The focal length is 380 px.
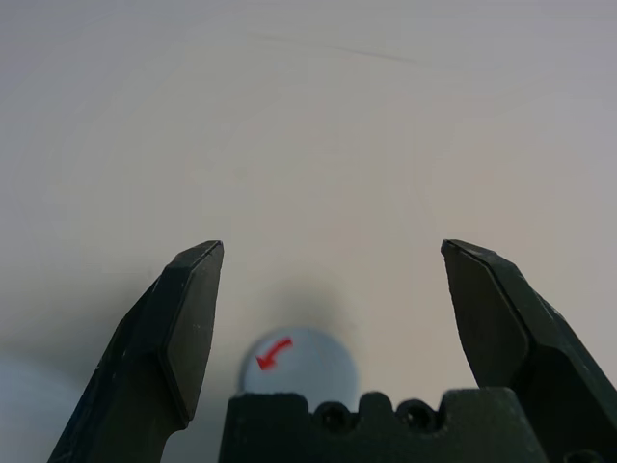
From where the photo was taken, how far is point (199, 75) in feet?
1.070

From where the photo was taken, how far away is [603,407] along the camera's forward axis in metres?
0.065

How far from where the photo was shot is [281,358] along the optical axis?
16.8 cm

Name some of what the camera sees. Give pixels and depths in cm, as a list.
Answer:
- grey cap [298,361]: 16.6 cm

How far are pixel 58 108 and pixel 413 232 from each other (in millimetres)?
273

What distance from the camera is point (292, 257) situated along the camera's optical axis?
206mm

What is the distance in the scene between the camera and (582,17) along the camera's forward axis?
0.464 metres

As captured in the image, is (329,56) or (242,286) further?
(329,56)

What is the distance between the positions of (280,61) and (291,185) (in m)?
0.169

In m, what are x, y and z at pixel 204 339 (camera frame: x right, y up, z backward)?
(-0.027, -0.029, -0.103)

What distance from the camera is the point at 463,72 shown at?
35.5 cm

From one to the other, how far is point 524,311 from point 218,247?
0.282 feet

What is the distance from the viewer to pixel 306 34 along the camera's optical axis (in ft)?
1.287

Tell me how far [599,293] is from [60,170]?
0.324m

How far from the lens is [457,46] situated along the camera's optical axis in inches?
15.39

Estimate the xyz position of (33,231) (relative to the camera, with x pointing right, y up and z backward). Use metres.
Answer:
(-0.148, 0.000, -0.207)

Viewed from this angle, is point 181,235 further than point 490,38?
No

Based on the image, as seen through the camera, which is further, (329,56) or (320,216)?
(329,56)
